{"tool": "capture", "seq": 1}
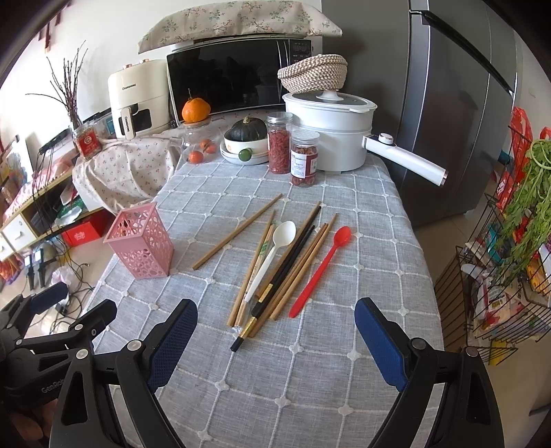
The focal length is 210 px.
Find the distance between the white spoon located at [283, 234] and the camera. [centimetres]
35.7cm
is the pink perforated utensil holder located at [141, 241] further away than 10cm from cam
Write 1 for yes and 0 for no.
1
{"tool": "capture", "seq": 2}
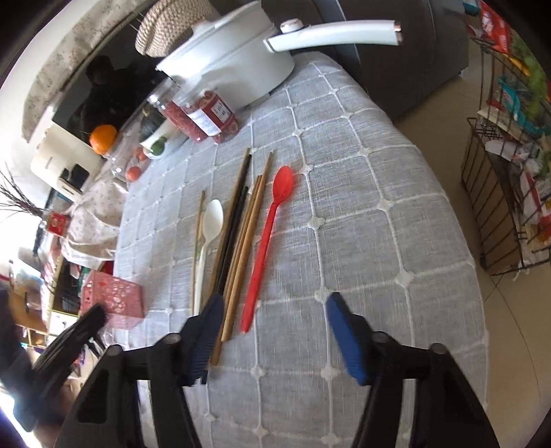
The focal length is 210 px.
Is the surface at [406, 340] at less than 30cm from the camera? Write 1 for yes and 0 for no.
1
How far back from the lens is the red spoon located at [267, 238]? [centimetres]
22.0cm
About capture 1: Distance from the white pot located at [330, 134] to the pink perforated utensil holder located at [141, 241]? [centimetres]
41.2cm
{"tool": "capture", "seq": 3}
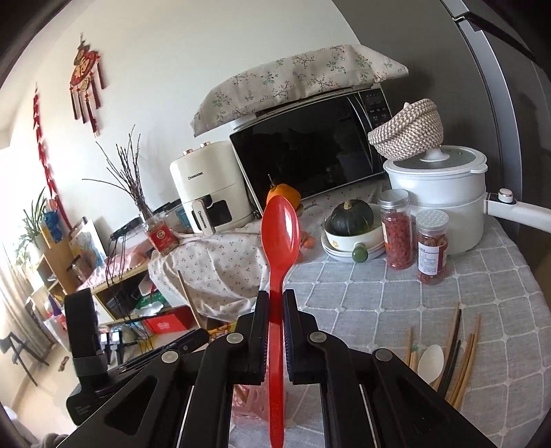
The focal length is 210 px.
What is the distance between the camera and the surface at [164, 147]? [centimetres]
79.8cm
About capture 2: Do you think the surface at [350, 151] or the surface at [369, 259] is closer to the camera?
the surface at [369, 259]
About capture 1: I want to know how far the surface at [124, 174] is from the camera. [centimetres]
58.2cm
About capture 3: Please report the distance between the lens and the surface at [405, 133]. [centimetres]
29.4cm
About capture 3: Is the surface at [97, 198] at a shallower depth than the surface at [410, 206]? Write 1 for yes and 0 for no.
0
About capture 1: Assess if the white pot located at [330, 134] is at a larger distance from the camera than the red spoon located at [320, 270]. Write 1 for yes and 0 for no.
1
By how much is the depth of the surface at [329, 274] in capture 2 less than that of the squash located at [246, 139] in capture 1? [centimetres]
31.1cm
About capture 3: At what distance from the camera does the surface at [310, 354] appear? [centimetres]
7.3cm
